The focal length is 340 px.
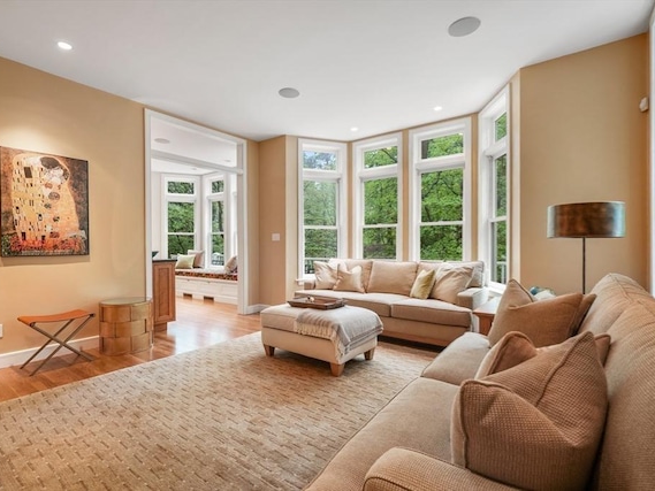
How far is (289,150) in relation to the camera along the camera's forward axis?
5.44 metres

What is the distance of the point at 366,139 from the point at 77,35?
396 centimetres

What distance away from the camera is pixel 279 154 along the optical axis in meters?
5.50

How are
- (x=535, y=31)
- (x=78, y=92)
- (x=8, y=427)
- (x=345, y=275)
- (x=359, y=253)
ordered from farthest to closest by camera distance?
(x=359, y=253) → (x=345, y=275) → (x=78, y=92) → (x=535, y=31) → (x=8, y=427)

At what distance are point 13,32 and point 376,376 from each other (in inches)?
163

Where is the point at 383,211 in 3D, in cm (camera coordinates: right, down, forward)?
(91, -56, 550)

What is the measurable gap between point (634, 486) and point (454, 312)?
3095 mm

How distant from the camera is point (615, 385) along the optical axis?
87 centimetres

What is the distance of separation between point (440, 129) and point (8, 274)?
5.35 metres

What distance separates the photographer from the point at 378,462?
0.83m

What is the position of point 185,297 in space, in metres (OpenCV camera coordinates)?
(-3.08, 1.12, 7.19)

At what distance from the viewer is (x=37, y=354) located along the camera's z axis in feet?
10.2

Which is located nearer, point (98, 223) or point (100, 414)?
point (100, 414)

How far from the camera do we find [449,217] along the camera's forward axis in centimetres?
495

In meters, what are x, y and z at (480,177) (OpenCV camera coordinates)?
(2.03, -0.90, 4.55)

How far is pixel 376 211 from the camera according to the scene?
5581 millimetres

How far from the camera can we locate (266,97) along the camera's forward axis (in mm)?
3975

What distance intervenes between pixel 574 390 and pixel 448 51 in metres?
3.13

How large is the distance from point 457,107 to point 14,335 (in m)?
5.49

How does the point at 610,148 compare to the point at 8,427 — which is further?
the point at 610,148

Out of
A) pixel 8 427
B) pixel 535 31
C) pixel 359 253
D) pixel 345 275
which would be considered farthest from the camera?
pixel 359 253

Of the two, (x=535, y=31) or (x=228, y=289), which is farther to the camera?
(x=228, y=289)

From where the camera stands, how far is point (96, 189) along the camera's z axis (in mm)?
3649
